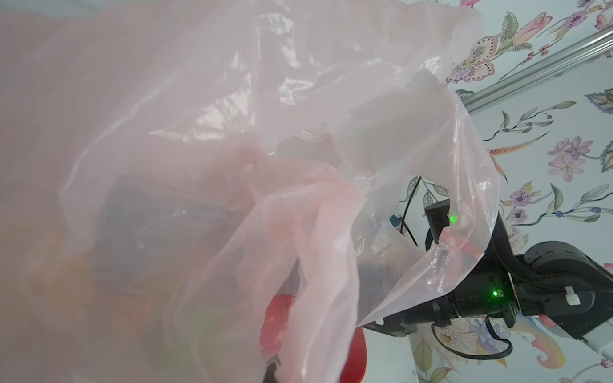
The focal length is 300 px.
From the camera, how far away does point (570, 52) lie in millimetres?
758

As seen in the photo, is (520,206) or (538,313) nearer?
(538,313)

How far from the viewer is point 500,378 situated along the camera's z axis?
67.4 cm

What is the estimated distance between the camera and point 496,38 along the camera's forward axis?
714 mm

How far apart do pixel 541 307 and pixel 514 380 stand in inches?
20.56

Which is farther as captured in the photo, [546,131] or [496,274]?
[546,131]

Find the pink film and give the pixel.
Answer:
(185, 137)

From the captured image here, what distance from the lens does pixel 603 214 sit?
66.4 centimetres

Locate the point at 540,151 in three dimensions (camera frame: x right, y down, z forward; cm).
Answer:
(55.0, -8.5, 76.0)

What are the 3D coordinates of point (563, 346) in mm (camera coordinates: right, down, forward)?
(524, 300, 635)

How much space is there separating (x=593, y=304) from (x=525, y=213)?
540 millimetres

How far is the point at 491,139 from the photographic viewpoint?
2.712 ft

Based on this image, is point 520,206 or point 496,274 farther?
point 520,206

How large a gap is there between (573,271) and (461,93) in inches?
25.85

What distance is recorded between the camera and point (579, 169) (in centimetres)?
70.7

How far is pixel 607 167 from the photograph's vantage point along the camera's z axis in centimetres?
68.2

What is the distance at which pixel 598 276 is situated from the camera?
0.28 meters

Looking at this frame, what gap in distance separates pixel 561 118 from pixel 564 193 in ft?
0.56
